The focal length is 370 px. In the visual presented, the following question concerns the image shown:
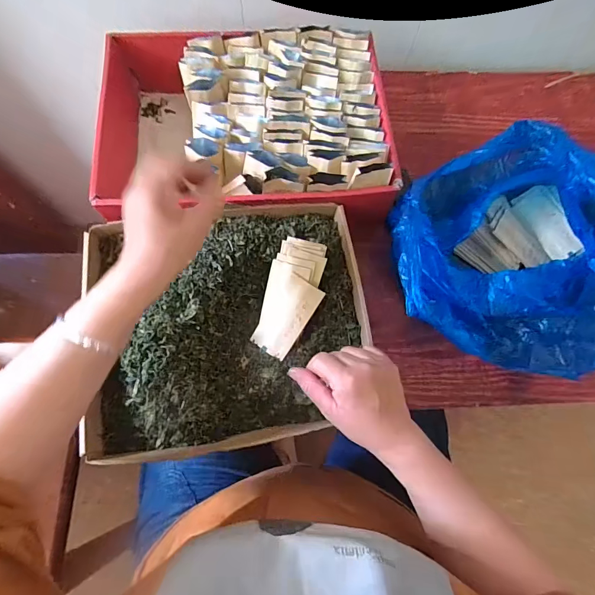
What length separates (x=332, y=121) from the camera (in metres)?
0.505

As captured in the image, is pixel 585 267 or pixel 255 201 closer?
pixel 255 201

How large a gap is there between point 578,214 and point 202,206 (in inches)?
19.70

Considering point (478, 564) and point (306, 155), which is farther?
point (306, 155)

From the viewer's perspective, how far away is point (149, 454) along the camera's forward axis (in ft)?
1.356

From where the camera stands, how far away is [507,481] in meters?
1.048

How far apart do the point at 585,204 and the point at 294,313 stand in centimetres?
40.6

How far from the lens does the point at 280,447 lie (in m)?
0.952

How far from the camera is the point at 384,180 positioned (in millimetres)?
472

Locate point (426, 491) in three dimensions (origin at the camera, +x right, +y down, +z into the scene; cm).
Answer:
(12.5, 18.8, 35.9)

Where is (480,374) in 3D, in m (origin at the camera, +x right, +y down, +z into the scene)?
(0.251, 0.106, 0.506)

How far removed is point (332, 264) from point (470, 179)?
0.869 feet

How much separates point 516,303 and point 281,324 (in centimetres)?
31.3

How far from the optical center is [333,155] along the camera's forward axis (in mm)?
471

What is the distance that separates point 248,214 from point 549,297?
1.371ft

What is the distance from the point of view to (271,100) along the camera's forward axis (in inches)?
20.04

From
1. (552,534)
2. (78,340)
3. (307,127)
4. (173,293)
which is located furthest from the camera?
(552,534)

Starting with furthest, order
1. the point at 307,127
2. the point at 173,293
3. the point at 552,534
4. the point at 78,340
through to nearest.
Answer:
the point at 552,534
the point at 307,127
the point at 173,293
the point at 78,340

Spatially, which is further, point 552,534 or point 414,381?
point 552,534

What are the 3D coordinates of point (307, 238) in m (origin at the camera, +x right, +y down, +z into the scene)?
(0.013, -0.080, 0.495)

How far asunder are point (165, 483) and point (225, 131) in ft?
1.641

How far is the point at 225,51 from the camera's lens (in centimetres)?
54.1

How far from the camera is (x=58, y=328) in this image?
1.012 ft
